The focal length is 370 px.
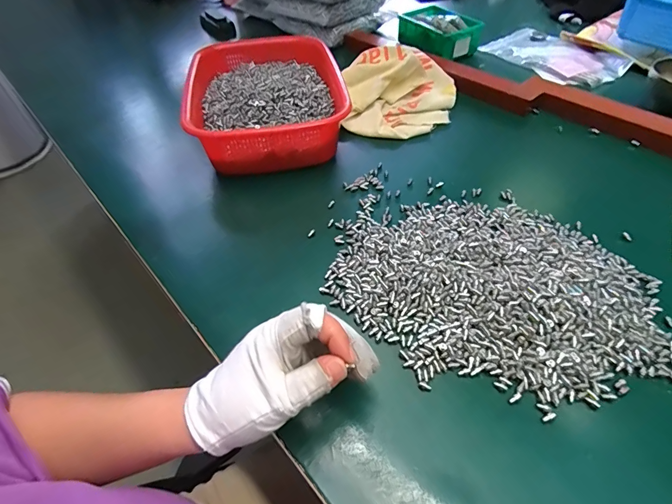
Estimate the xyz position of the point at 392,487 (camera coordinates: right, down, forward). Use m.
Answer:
(0.038, 0.157, 0.246)

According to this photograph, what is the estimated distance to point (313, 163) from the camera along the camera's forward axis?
485mm

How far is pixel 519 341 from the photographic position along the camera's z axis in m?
0.306

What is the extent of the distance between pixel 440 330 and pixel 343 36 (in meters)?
0.672

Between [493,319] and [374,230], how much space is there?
15.0 centimetres

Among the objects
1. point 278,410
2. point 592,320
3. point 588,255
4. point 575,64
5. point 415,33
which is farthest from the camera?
point 415,33

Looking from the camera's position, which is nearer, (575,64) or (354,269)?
(354,269)

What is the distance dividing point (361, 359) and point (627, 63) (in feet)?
2.404

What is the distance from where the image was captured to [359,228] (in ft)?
1.330

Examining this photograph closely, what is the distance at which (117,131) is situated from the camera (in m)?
0.930

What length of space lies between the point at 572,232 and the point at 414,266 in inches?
7.12

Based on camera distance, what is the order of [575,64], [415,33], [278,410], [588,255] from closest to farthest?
[278,410], [588,255], [575,64], [415,33]

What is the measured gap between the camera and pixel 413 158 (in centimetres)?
49.6

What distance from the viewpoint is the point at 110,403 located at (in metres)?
0.277

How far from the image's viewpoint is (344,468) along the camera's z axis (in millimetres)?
255

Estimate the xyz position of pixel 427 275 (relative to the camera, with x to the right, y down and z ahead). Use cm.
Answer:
(8.6, 2.2, 34.6)

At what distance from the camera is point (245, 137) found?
1.388 feet

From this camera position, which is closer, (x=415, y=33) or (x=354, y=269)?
(x=354, y=269)

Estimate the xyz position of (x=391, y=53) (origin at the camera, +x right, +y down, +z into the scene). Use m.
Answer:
(0.086, -0.306, 0.569)

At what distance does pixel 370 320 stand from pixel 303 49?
495 mm

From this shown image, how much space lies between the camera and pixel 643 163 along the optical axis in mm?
471

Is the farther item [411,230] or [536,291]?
[411,230]

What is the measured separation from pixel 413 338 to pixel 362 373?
0.091 meters
